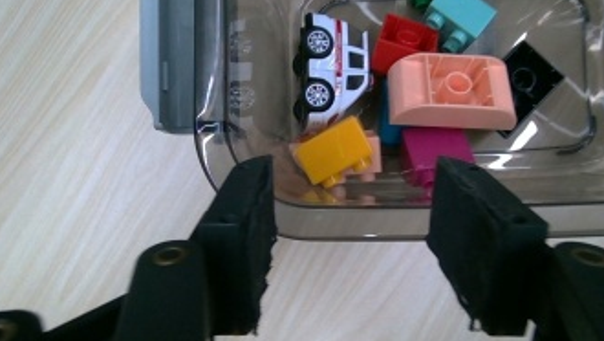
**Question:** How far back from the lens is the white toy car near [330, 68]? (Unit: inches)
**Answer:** The white toy car near [330, 68] sits about 8.2 in away.

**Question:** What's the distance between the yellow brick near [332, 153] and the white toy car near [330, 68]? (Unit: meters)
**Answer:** About 0.044 m.

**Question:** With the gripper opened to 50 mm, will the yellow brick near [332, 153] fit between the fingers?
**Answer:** Yes

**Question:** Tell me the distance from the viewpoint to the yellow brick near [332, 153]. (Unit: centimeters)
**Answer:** Its depth is about 20.3 cm.

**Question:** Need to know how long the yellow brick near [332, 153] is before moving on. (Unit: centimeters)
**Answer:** I'd guess 3.6 cm.

